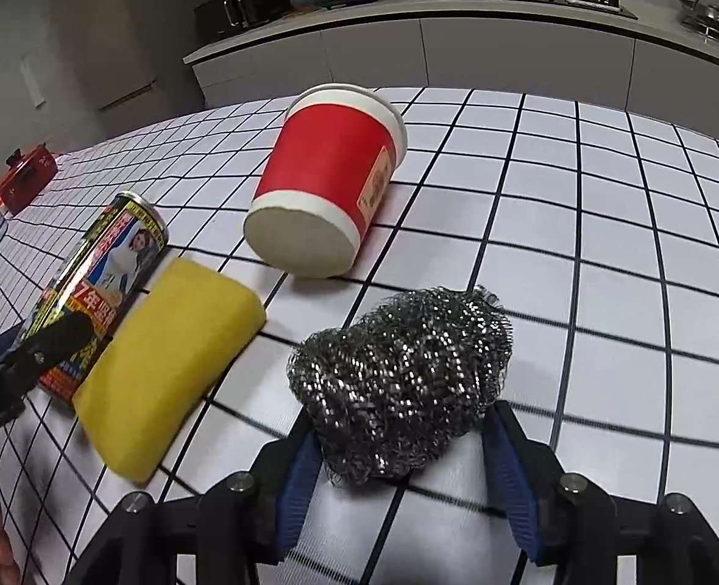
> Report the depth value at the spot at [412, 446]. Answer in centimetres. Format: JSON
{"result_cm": 10}
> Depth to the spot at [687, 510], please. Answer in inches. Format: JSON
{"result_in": 2}
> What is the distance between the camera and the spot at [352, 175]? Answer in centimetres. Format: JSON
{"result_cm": 16}
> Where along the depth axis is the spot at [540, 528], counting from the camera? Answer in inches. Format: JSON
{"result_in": 2}
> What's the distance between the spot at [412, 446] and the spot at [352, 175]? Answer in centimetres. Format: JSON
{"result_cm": 11}
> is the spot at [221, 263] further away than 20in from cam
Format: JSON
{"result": false}
